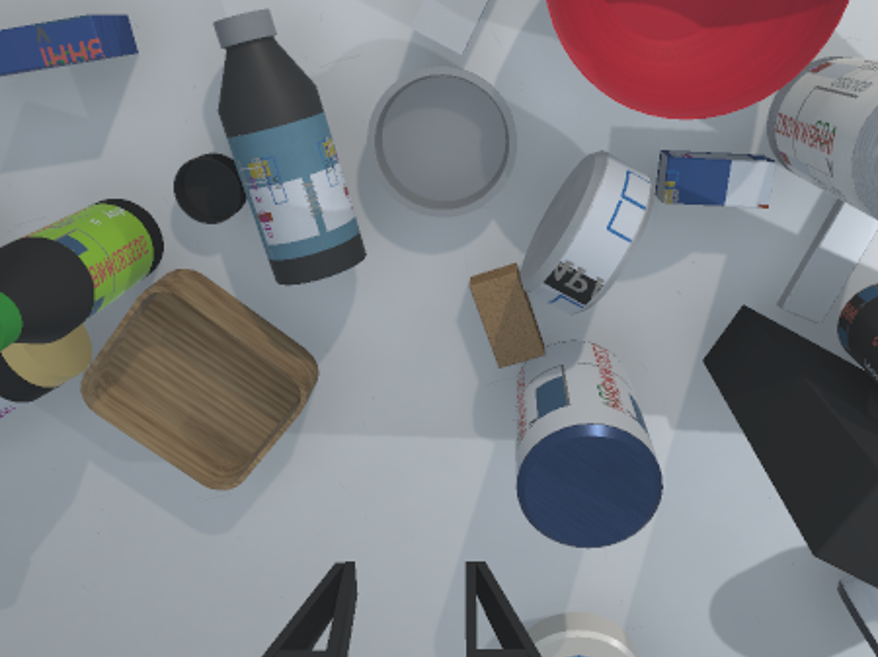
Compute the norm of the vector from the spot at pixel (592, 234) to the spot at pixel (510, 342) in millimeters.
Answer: 114
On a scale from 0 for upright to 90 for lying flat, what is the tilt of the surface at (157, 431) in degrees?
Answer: 0
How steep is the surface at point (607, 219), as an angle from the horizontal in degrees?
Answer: 26
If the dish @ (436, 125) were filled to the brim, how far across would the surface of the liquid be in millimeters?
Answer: 75
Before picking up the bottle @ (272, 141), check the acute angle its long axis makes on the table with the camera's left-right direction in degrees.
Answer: 76
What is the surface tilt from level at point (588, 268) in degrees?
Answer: 8
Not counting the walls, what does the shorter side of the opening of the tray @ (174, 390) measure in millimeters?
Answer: 98
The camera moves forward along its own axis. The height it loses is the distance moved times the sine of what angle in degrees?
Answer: 67
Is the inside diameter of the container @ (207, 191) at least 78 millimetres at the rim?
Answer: No.
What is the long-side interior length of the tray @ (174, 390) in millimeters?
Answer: 111
